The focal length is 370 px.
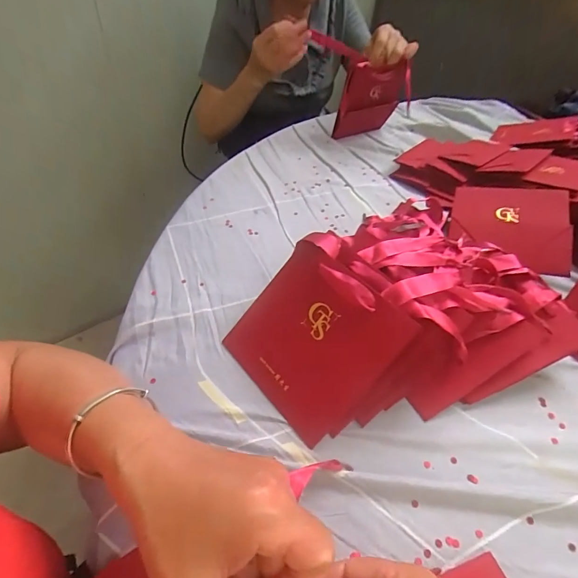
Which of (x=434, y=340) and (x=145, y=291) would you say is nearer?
(x=434, y=340)

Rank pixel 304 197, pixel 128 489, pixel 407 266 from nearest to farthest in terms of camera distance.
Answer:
pixel 128 489 → pixel 407 266 → pixel 304 197

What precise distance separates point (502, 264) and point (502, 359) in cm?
12.1

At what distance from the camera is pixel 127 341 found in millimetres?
369

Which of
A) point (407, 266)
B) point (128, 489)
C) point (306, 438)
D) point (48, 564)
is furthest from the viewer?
point (407, 266)

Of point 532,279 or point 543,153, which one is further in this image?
point 543,153

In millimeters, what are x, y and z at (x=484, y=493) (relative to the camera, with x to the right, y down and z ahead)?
(153, 161, 289)

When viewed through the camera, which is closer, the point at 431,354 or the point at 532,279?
the point at 431,354

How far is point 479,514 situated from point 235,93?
0.856m

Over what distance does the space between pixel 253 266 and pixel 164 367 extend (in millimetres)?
165

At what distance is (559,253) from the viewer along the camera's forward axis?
0.465 m

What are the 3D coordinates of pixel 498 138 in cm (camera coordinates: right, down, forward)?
(45.4, -32.6, 81.1)

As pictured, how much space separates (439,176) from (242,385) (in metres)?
0.497

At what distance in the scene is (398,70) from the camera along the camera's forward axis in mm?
671

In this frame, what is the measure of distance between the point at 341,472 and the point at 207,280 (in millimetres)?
258

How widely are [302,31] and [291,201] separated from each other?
354mm

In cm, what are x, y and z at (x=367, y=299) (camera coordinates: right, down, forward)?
(6.6, 0.9, 31.0)

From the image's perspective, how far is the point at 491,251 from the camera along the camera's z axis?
0.429 m

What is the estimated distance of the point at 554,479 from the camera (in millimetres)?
312

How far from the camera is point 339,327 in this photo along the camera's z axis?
0.323 m

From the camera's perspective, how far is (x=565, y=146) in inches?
27.93

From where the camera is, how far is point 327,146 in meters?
0.713

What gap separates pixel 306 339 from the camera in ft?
1.096
